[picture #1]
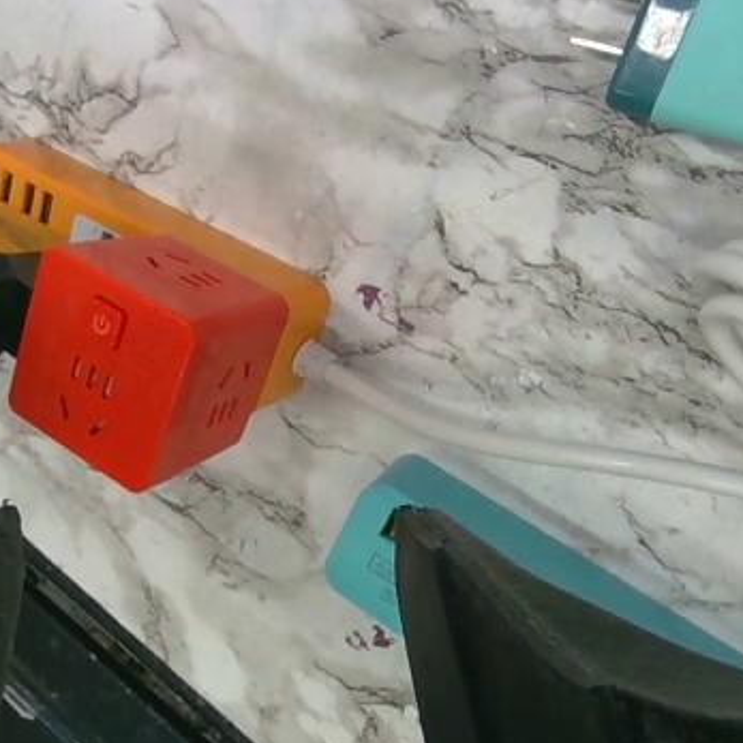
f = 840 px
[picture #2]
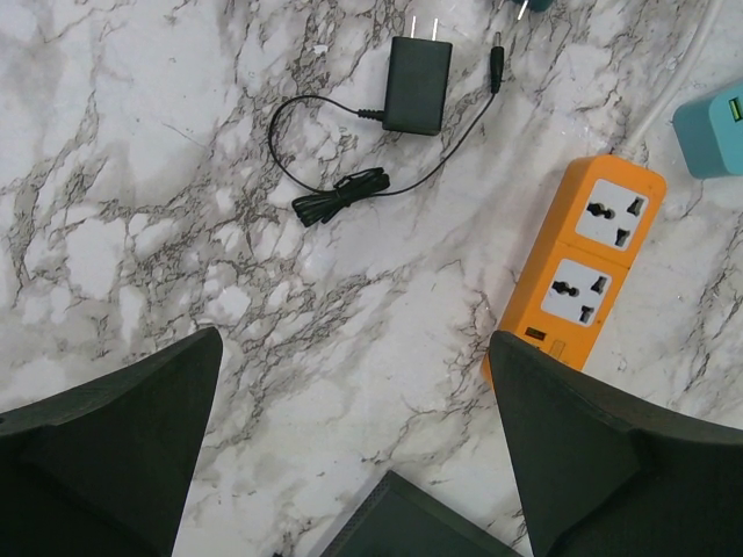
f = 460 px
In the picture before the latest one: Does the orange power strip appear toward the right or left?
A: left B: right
A

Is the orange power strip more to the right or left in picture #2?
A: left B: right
B

